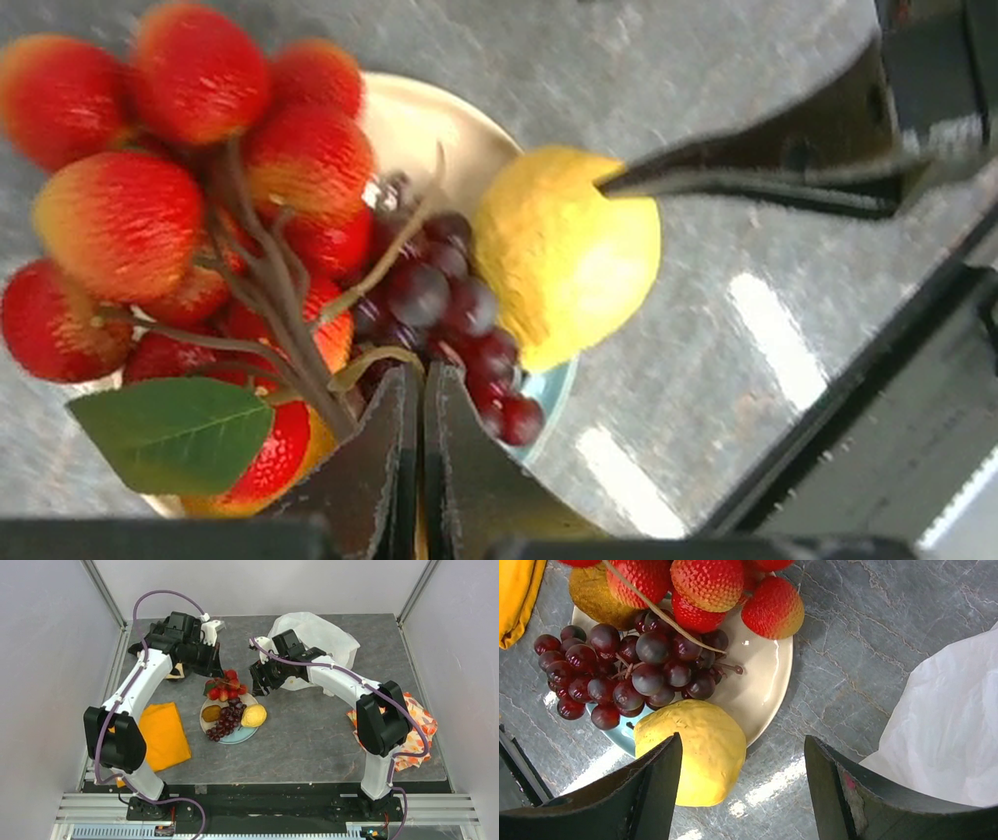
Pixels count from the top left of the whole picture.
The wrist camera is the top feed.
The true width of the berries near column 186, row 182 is 41 mm.
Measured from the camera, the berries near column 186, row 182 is 204 mm away.
